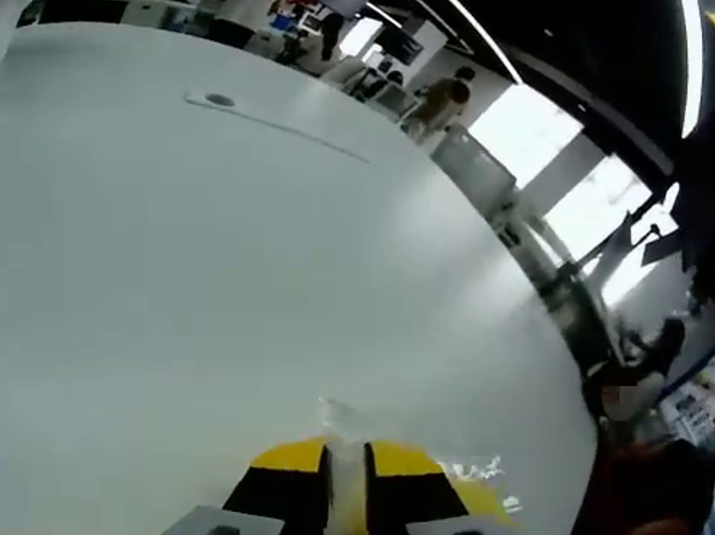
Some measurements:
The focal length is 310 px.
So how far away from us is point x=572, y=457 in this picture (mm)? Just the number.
263

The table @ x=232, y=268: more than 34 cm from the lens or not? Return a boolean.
false

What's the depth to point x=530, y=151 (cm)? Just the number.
402.0

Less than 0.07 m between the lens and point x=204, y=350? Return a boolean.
false

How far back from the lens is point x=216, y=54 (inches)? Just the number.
19.6

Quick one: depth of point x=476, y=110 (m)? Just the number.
4.620

